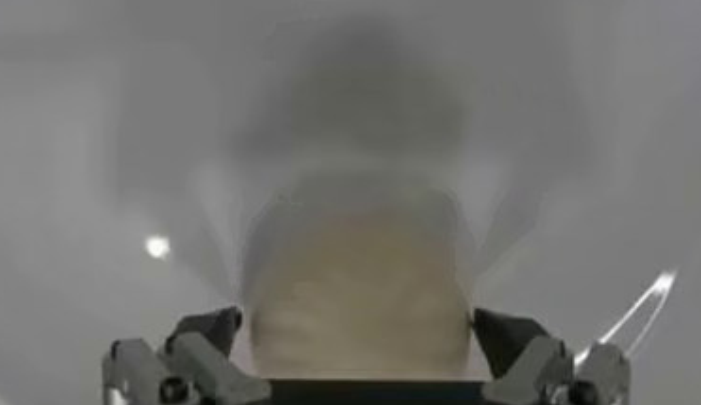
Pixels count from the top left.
Q1. From the camera, how far is the plate at x=0, y=108, in metres? Tell me briefly.
A1. The plate at x=0, y=108 is at a depth of 0.209 m.

Q2. From the camera, how far is the point at x=503, y=63, in metres? Tell me briefly.
A2. The point at x=503, y=63 is at a depth of 0.243 m.

Q3. From the camera, how far is the point at x=450, y=165, in metres? Tell me briefly.
A3. The point at x=450, y=165 is at a depth of 0.246 m.

